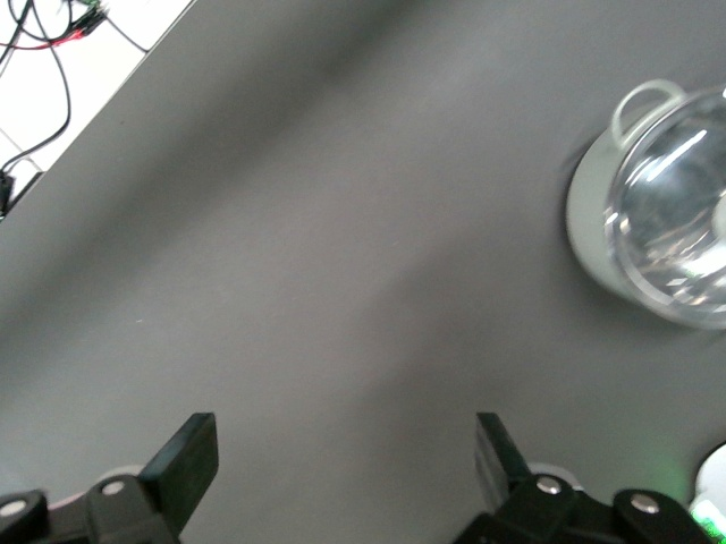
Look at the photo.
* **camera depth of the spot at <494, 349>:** 618 mm
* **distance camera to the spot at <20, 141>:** 621 mm
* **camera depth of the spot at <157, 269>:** 640 mm
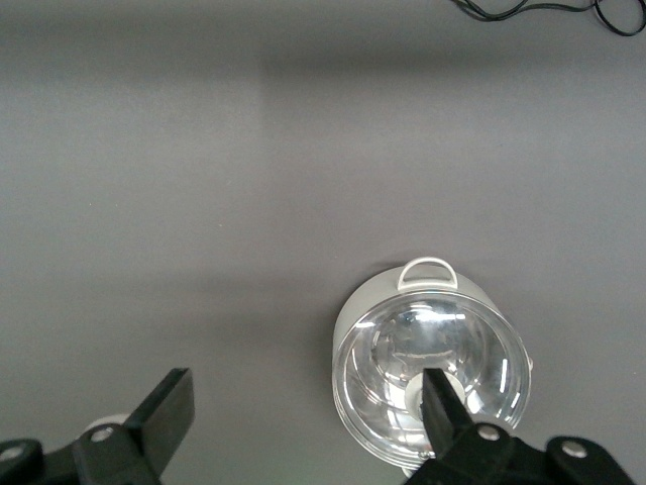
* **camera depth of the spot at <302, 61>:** 542 mm
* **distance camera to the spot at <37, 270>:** 619 mm
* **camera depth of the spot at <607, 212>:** 556 mm
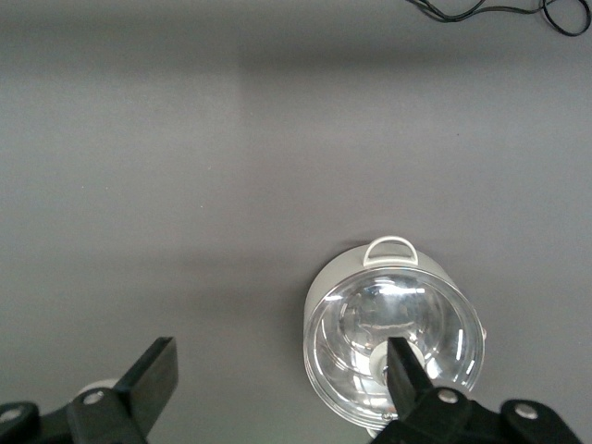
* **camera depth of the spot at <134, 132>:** 577 mm
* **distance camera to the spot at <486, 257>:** 582 mm
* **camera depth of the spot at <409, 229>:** 581 mm
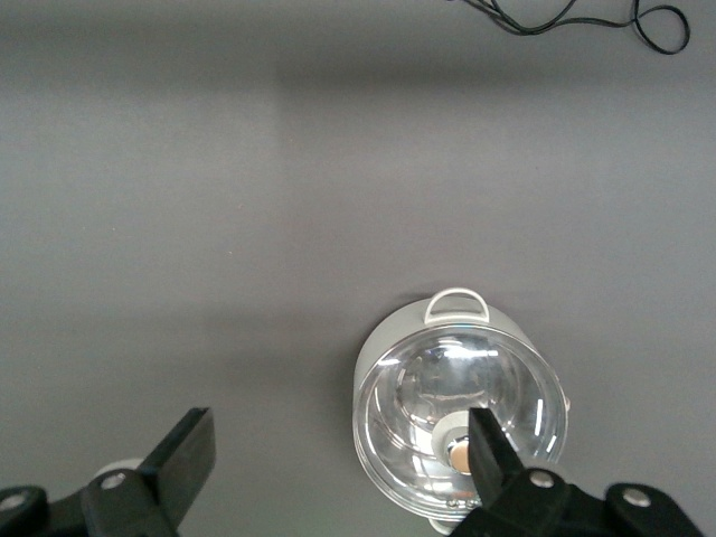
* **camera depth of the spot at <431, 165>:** 565 mm
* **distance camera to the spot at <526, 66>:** 543 mm
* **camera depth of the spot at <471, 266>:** 587 mm
